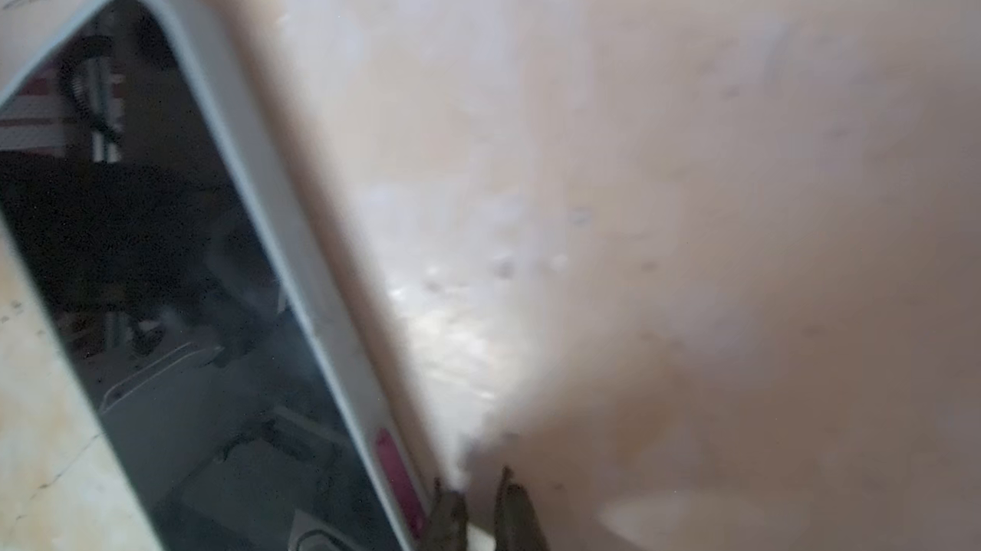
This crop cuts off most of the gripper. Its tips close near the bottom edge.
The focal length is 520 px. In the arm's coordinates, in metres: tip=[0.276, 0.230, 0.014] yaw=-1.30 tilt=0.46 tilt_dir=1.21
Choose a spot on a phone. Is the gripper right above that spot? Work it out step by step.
Phone: pixel (155, 222)
Going straight down, the gripper lands at: (483, 514)
Error right in the picture ≈ -0.066 m
Error up in the picture ≈ 0.050 m
Picture right, in the arm's axes = (cos(yaw), sin(yaw)) = (cos(-1.30), sin(-1.30)) = (0.267, -0.964)
Picture up, in the arm's axes = (-sin(yaw), cos(yaw)) = (0.964, 0.267)
Move = error right · picture right + error up · picture up = -0.066 · (0.267, -0.964) + 0.050 · (0.964, 0.267) = (0.031, 0.077) m
Target = tip + move = (0.276, 0.230) + (0.031, 0.077) = (0.307, 0.307) m
Distance to move = √(0.031² + 0.077²) = 0.083 m
Lined up (within 0.02 m)? 0.083 ≥ 0.02, so no
